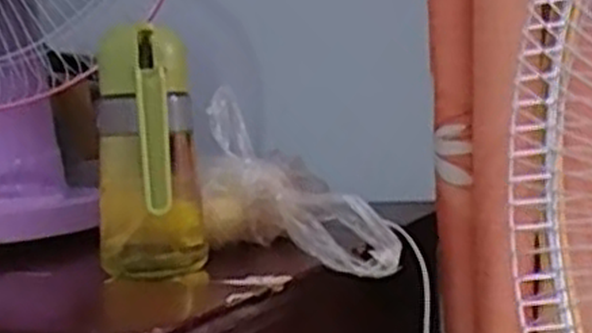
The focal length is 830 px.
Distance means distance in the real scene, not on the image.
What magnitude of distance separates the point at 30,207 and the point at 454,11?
16.05 inches

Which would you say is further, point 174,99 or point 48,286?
point 48,286

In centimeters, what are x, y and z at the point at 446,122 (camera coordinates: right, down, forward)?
(13.6, -4.0, 75.3)

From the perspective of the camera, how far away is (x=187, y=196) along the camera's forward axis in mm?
600

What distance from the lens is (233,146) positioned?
0.681m

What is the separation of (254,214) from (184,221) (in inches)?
2.67

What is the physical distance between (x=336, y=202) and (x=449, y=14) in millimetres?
231

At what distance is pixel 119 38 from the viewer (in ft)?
1.751

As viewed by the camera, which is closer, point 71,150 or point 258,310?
point 258,310

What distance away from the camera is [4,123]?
0.755 metres

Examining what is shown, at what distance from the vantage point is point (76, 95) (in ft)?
2.532

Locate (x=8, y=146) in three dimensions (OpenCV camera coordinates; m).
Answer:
(-0.269, -0.018, 0.773)

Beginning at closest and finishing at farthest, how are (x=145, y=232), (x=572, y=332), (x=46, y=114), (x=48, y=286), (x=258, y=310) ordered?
(x=572, y=332)
(x=258, y=310)
(x=145, y=232)
(x=48, y=286)
(x=46, y=114)

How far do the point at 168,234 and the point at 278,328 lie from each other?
0.395 ft

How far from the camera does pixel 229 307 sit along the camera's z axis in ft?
1.628

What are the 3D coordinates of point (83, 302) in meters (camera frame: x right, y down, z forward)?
(-0.180, 0.115, 0.700)

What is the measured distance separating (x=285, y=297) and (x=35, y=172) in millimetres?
362

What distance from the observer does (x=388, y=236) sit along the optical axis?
1.993 ft

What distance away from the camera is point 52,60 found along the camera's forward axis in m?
0.737

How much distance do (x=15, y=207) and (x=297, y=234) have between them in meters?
0.260

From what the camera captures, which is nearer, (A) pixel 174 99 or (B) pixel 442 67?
(A) pixel 174 99

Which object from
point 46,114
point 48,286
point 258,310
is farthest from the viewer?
point 46,114

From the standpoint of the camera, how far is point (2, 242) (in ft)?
2.272
